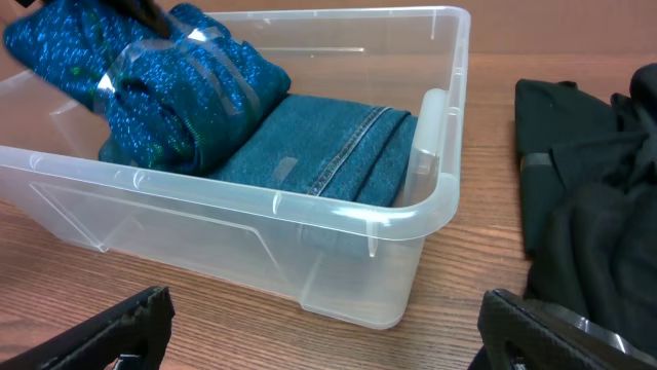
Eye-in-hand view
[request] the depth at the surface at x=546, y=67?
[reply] Its depth is about 49.3 cm.
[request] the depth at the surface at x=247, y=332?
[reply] Its depth is about 24.1 cm.
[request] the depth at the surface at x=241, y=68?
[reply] Its depth is about 31.2 cm.
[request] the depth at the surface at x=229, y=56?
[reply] Its depth is about 30.5 cm.
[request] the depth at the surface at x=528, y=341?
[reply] Its depth is about 7.4 cm.
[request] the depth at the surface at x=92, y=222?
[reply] Its depth is about 26.2 cm.
